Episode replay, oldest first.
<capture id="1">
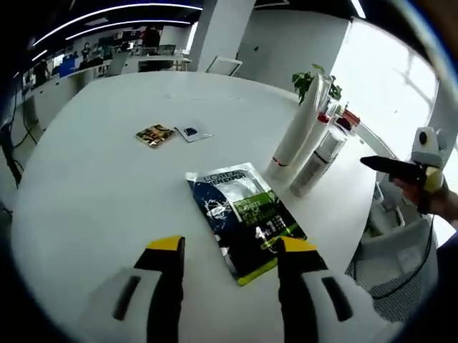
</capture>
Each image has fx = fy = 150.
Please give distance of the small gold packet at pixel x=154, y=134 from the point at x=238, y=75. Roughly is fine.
Approximately 370 centimeters.
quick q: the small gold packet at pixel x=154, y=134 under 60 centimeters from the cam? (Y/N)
Y.
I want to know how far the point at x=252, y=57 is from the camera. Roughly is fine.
Approximately 268 centimeters.
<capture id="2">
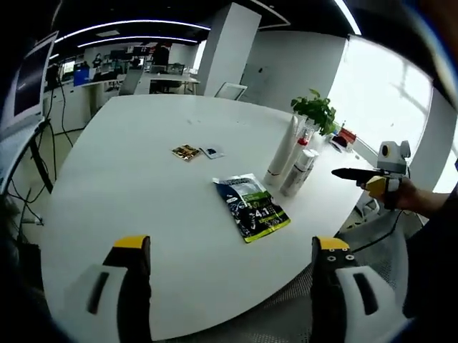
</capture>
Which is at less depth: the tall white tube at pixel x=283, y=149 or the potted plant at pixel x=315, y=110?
The tall white tube.
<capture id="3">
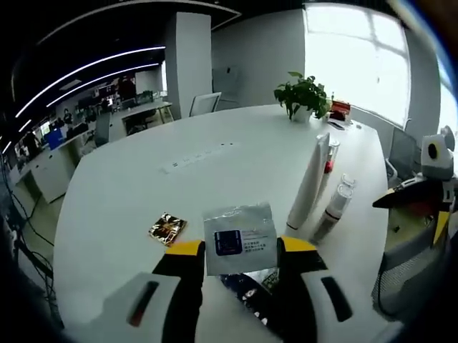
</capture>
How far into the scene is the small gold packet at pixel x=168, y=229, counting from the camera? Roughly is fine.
Approximately 26 centimeters.
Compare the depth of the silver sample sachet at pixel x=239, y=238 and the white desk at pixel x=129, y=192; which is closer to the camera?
The silver sample sachet.
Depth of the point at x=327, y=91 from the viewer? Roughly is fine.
Approximately 173 centimeters.
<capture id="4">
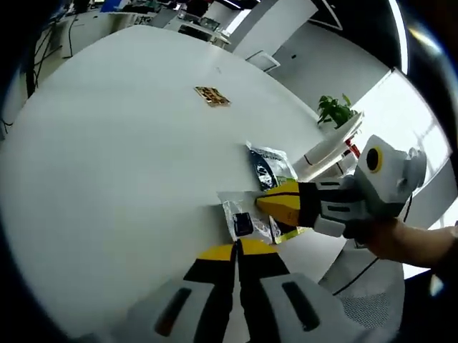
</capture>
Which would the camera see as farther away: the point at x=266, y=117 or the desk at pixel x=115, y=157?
The point at x=266, y=117.
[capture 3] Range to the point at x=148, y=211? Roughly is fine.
Approximately 30 centimeters.
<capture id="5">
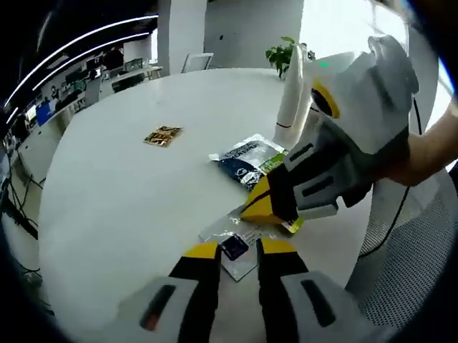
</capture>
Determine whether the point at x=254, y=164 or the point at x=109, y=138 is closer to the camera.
The point at x=254, y=164.
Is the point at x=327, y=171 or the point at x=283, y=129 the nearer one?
The point at x=327, y=171.
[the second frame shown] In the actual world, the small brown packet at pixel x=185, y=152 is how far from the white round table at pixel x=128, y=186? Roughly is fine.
Approximately 19 centimeters.
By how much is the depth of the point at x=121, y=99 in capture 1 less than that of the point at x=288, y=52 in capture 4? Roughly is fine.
212 centimeters.
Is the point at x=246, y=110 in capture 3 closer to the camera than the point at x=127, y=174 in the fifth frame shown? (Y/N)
N.
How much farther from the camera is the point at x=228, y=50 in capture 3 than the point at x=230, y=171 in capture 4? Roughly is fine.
239 centimeters.
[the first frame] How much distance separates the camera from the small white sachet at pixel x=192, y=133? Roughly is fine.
Approximately 29 centimeters.
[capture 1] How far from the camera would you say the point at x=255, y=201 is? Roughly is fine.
Approximately 20 centimeters.
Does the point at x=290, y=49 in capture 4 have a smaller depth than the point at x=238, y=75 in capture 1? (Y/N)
Y.
